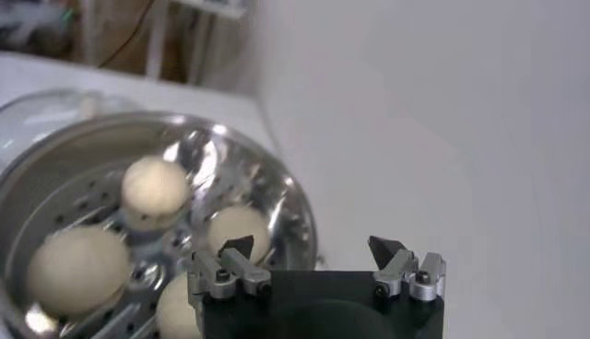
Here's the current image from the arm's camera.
Please give distance of the baozi @ column 155, row 189 from the steamer @ column 277, row 198. (in inches)
Straight-line distance, the baozi @ column 155, row 189 to the steamer @ column 277, row 198: 5.8 inches.
Would you say the baozi @ column 155, row 189 lies more than 31 inches from where the camera is?
No.
please estimate depth for the steamer @ column 277, row 198
(in inches)
The estimated depth of the steamer @ column 277, row 198 from the camera is 15.7 inches.
Estimate the distance between the camera and the spot at column 256, row 274. (in inches)
Relative to the camera, the spot at column 256, row 274 sits at a depth of 5.9 inches.
Give the depth of the spot at column 508, row 99 relative to the camera. (in inches)
Seen from the camera, the spot at column 508, row 99 lies at a depth of 13.2 inches.
Okay, the spot at column 218, row 159 versus the spot at column 362, row 144: which one's closer to the camera?
Between the spot at column 218, row 159 and the spot at column 362, row 144, the one that comes first in depth is the spot at column 218, row 159.
is the spot at column 262, row 50 further away than 20 inches from cam
Yes.
So which is further, the spot at column 438, row 221 or the spot at column 491, row 212?
Of the spot at column 438, row 221 and the spot at column 491, row 212, the more distant from the viewpoint is the spot at column 438, row 221.
